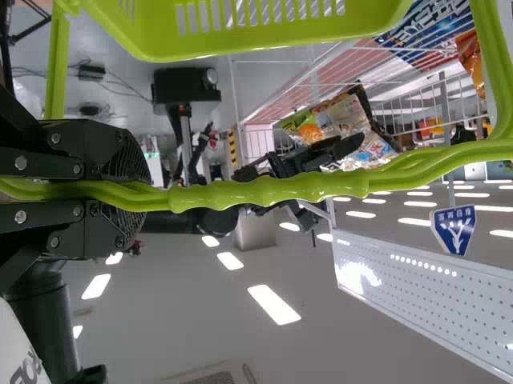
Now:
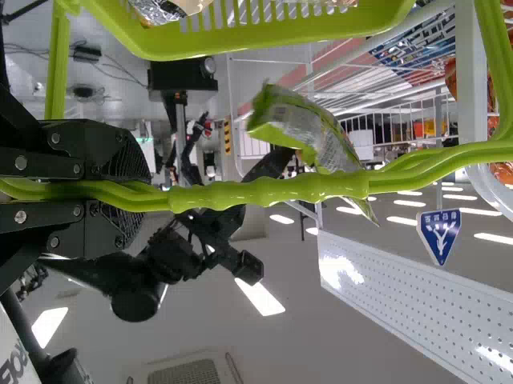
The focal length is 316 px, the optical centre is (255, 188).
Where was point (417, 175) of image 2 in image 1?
moved
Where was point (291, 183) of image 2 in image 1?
moved
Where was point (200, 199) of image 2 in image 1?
moved
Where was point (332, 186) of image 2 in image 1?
moved
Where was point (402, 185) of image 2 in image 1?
moved
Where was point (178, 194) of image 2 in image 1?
moved
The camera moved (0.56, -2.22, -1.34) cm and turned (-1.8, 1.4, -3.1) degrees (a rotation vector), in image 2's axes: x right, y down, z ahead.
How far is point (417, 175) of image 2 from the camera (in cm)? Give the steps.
Same point in image 1: it moved, so can't triangulate
Depth ≈ 14.9 cm
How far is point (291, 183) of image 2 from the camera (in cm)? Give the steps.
Same point in image 1: it moved, so can't triangulate
Depth ≈ 14.7 cm
